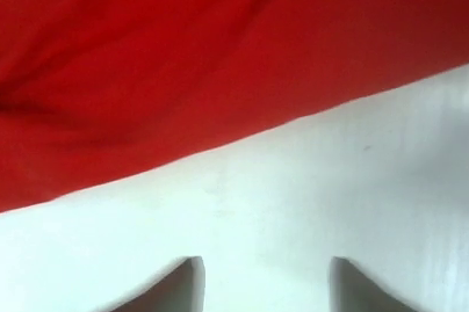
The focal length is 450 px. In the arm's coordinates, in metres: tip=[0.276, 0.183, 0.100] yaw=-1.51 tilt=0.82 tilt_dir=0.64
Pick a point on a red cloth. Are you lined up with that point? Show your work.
Red cloth: pixel (69, 60)
Where the gripper would land if lowered straight down: (362, 213)
Offset right in the picture ≈ -0.209 m
Offset up in the picture ≈ 0.086 m
Picture right, in the arm's axes = (cos(yaw), sin(yaw)) = (cos(-1.51), sin(-1.51)) = (0.061, -0.998)
Picture up, in the arm's axes = (-sin(yaw), cos(yaw)) = (0.998, 0.061)
Move = offset right * picture right + offset up * picture up = -0.209 * (0.061, -0.998) + 0.086 * (0.998, 0.061) = (0.073, 0.214) m
Goal = tip + move = (0.276, 0.183) + (0.073, 0.214) = (0.349, 0.397) m
Distance to move = sqrt(0.073^2 + 0.214^2) = 0.226 m
Lined up (within 0.02 m)? 0.226 >= 0.02, so no
